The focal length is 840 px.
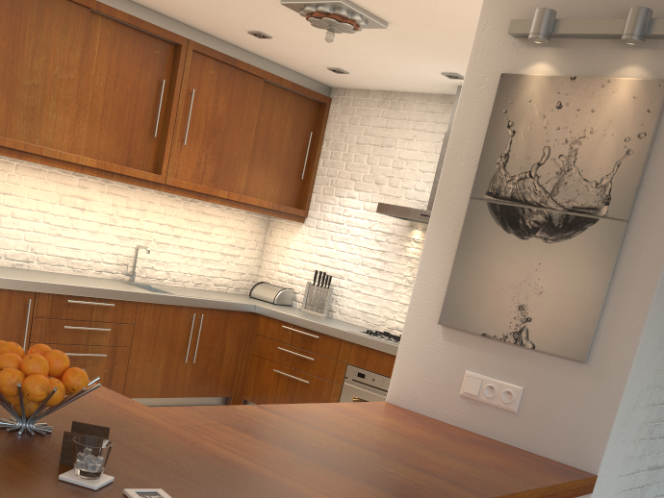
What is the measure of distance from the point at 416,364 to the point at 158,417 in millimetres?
1442

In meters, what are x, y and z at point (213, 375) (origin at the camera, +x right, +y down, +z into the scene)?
(-0.99, 1.03, 6.95)

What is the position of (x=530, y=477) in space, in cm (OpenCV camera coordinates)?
(69, 78, 286)

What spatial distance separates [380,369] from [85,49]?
2994 mm

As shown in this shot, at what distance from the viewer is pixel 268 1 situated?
17.6ft

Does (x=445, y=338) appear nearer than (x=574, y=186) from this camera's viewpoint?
No

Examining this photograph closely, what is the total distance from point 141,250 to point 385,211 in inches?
78.3

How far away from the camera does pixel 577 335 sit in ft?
10.6

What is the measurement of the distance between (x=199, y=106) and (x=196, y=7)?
928 millimetres

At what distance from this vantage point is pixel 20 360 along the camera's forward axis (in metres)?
2.08

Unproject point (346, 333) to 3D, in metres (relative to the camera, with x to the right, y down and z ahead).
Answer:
(0.12, 0.64, 6.56)

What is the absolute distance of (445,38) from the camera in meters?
5.40

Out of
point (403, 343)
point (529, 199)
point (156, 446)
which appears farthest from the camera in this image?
point (403, 343)

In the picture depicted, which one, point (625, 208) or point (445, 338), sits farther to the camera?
point (445, 338)

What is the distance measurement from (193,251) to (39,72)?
2.21 m

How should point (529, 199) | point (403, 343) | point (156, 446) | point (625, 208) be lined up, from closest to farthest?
point (156, 446), point (625, 208), point (529, 199), point (403, 343)

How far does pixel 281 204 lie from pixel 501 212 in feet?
13.9

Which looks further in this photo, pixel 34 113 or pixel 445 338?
pixel 34 113

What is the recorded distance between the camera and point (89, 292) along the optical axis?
5.86 meters

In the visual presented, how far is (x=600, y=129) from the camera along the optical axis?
3.32 meters

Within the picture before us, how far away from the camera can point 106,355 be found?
6.01m

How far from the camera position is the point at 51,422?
2255 mm

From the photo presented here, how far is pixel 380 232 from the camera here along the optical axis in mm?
7258
